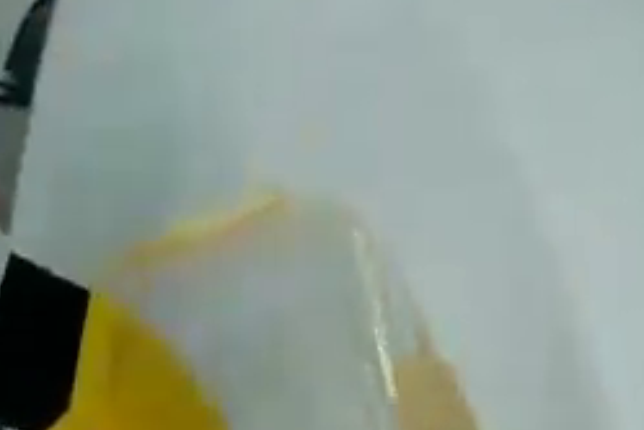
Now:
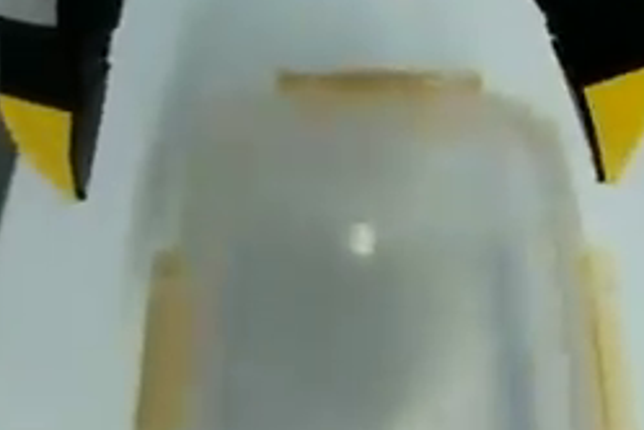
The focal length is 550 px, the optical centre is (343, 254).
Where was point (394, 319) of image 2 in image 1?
[316, 417]
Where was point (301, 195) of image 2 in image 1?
[219, 311]
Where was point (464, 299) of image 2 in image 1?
[380, 381]
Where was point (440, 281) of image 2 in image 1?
[355, 368]
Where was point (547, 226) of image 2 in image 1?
[460, 278]
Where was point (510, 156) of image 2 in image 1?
[413, 208]
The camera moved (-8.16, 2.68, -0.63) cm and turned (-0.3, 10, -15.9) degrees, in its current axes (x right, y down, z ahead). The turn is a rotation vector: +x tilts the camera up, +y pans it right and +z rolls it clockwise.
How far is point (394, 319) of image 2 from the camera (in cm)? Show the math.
In image 1: (316, 417)
Lens distortion: small
Without the rotation = (316, 417) rotated by (0.3, -10, 15.9) degrees = (174, 391)
Parallax in x = 174 - 394 = -220 px
Pixels from centre = 174 - 343 = -169 px
Depth = (focal length * move right - pixels from centre * move ahead) / parallax = (550 * (-8.16) - (-169) * (-0.63)) / (-220) = (-4488 - 106.47) / (-220) = -4594.47 / (-220) = 20.9 cm
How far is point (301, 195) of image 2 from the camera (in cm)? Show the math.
In image 1: (219, 311)
Lens distortion: small
Without the rotation = (219, 311) rotated by (0.3, -10, 15.9) degrees = (103, 259)
Parallax in x = 103 - 301 = -198 px
Pixels from centre = 103 - 343 = -240 px
Depth = (focal length * move right - pixels from centre * move ahead) / parallax = (550 * (-8.16) - (-240) * (-0.63)) / (-198) = (-4488 - 151.2) / (-198) = -4639.2 / (-198) = 23.4 cm
